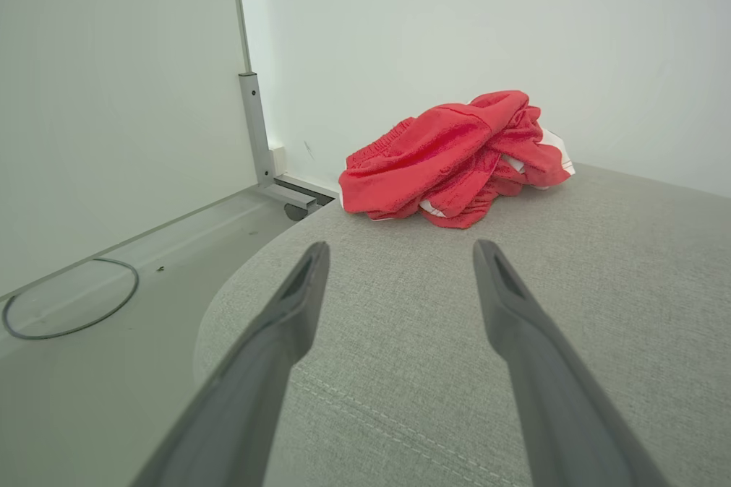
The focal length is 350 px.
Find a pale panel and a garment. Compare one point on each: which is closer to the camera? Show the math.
Pale panel: pixel (79, 112), depth ~ 63.8 cm
Garment: pixel (455, 157), depth ~ 31.9 cm
Depths: 31.9 < 63.8
Closer to the camera: garment
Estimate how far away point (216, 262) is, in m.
0.932
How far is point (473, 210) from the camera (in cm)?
35.2
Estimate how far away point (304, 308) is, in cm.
8.5
